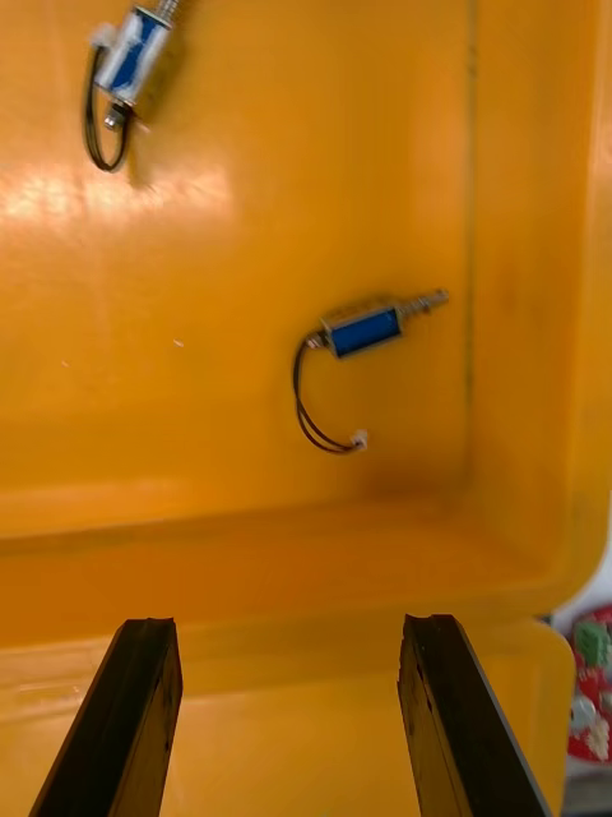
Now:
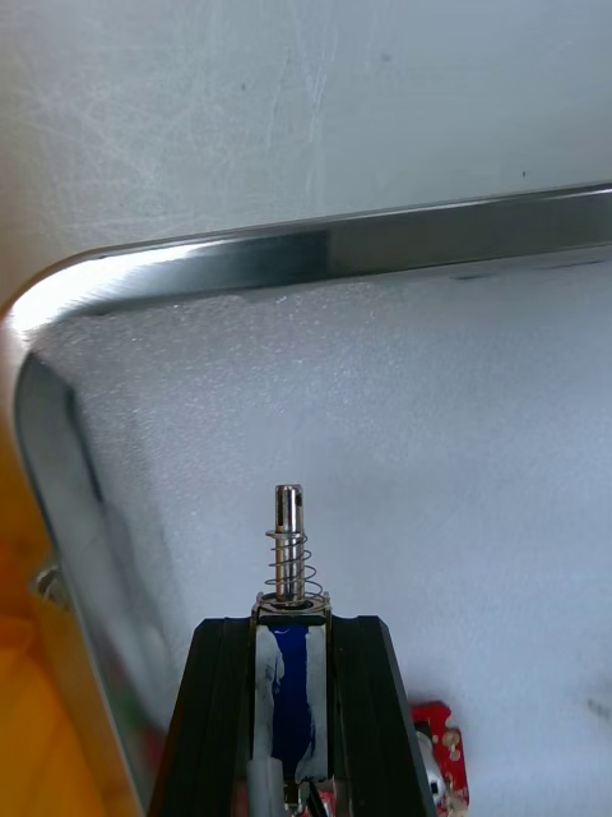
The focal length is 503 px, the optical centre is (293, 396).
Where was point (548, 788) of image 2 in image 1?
out of view
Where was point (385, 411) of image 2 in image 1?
out of view
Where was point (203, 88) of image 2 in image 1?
out of view
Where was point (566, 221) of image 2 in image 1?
out of view
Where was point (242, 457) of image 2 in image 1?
out of view
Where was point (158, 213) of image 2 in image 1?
out of view
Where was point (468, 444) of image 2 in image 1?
out of view
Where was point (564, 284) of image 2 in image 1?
out of view
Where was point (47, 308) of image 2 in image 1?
out of view
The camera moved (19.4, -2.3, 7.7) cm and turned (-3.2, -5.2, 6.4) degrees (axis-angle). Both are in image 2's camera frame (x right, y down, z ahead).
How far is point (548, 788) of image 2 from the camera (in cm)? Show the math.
Same point in image 1: out of view, so can't triangulate
Depth ≈ 18.7 cm
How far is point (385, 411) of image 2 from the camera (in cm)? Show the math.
Same point in image 1: out of view, so can't triangulate
Depth ≈ 14.1 cm
